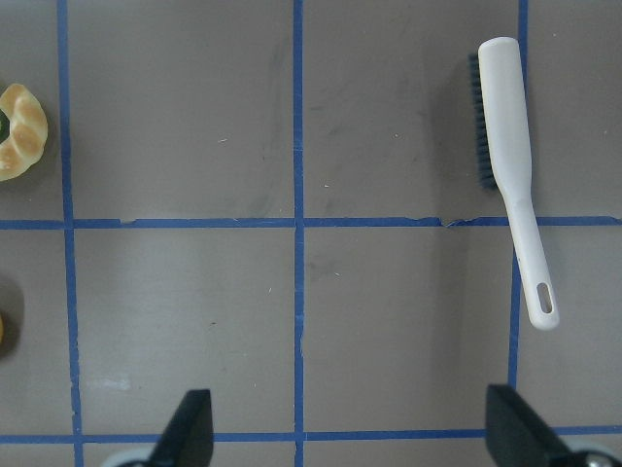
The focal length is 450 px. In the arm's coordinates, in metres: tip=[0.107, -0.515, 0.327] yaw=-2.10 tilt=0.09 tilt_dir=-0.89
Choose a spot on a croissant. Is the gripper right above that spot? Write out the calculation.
Croissant: at (22, 146)
Where the gripper would land: (317, 284)
Error right in the picture ≈ -0.291 m
Error up in the picture ≈ 0.149 m
Picture right, in the arm's axes = (cos(yaw), sin(yaw)) = (cos(-2.10), sin(-2.10)) = (-0.505, -0.863)
Picture up, in the arm's axes = (-sin(yaw), cos(yaw)) = (0.863, -0.505)
Move = error right * picture right + error up * picture up = -0.291 * (-0.505, -0.863) + 0.149 * (0.863, -0.505) = (0.276, 0.176) m
Goal = tip + move = (0.107, -0.515) + (0.276, 0.176) = (0.383, -0.339) m
Length of the move = sqrt(0.276^2 + 0.176^2) = 0.327 m
Lined up (within 0.02 m)? 0.327 >= 0.02, so no
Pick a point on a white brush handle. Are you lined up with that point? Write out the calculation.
White brush handle: at (500, 53)
Where the gripper would land: (317, 284)
Error right in the picture ≈ 0.180 m
Error up in the picture ≈ 0.223 m
Picture right, in the arm's axes = (cos(yaw), sin(yaw)) = (cos(-2.10), sin(-2.10)) = (-0.505, -0.863)
Picture up, in the arm's axes = (-sin(yaw), cos(yaw)) = (0.863, -0.505)
Move = error right * picture right + error up * picture up = 0.180 * (-0.505, -0.863) + 0.223 * (0.863, -0.505) = (0.102, -0.268) m
Goal = tip + move = (0.107, -0.515) + (0.102, -0.268) = (0.209, -0.783) m
Length of the move = sqrt(0.102^2 + (-0.268)^2) = 0.287 m
Lined up (within 0.02 m)? 0.287 >= 0.02, so no
